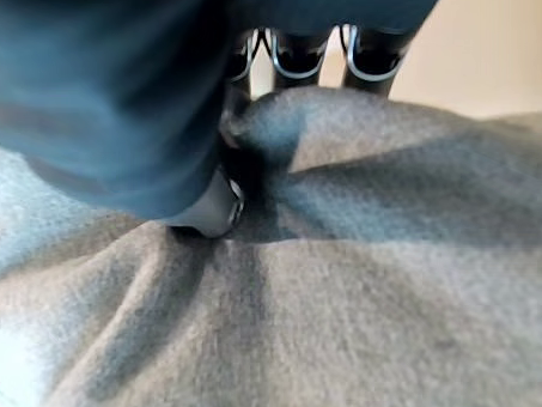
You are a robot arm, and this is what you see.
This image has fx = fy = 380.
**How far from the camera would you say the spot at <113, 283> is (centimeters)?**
9.2 centimetres.

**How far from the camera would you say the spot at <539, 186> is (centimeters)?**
10.3 centimetres.

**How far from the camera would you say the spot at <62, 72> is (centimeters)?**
5.0 centimetres.

